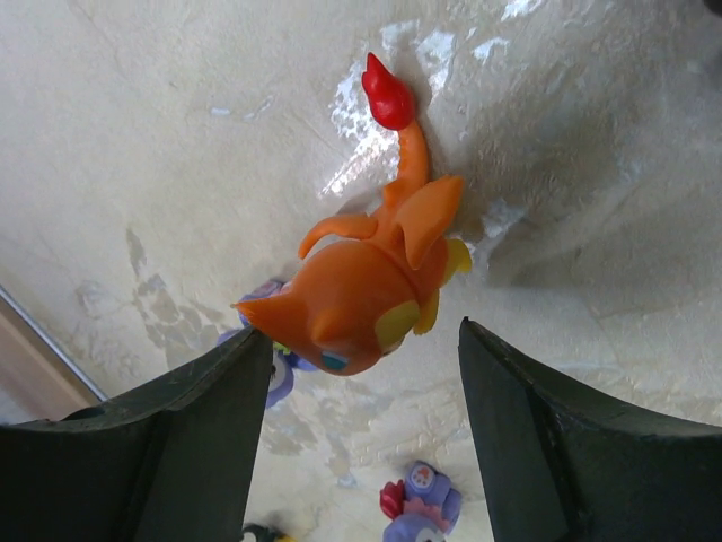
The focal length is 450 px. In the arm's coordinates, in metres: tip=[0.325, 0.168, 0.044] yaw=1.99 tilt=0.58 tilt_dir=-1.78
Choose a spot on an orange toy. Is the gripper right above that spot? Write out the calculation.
Orange toy: at (367, 290)
Going straight down, the gripper lands at: (408, 281)
Gap right in the picture ≈ 0.009 m (measured parallel to the ground, though from here the point appears left of the landing spot)
Gap up in the picture ≈ 0.028 m (measured parallel to the ground, though from here the point appears below the landing spot)
Picture right, in the arm's axes = (cos(yaw), sin(yaw)) = (cos(1.99), sin(1.99)) = (-0.407, 0.913)
Picture up, in the arm's axes = (-sin(yaw), cos(yaw)) = (-0.913, -0.407)
Move = gap right × picture right + gap up × picture up = 0.009 × (-0.407, 0.913) + 0.028 × (-0.913, -0.407) = (-0.029, -0.003) m
New position = tip + move = (0.325, 0.168) + (-0.029, -0.003) = (0.296, 0.165) m
Distance to move = √((-0.029)² + (-0.003)²) = 0.029 m
Lined up (within 0.02 m)? 0.029 ≥ 0.02, so no
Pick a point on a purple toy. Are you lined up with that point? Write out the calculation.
Purple toy: at (422, 505)
Going straight down, the gripper lands at: (408, 281)
Gap right in the picture ≈ 0.020 m
Gap up in the picture ≈ -0.114 m
Picture right, in the arm's axes = (cos(yaw), sin(yaw)) = (cos(1.99), sin(1.99)) = (-0.407, 0.913)
Picture up, in the arm's axes = (-sin(yaw), cos(yaw)) = (-0.913, -0.407)
Move = gap right × picture right + gap up × picture up = 0.020 × (-0.407, 0.913) + (-0.114) × (-0.913, -0.407) = (0.096, 0.065) m
New position = tip + move = (0.325, 0.168) + (0.096, 0.065) = (0.421, 0.233) m
Distance to move = √(0.096² + 0.065²) = 0.116 m
Lined up (within 0.02 m)? 0.116 ≥ 0.02, so no
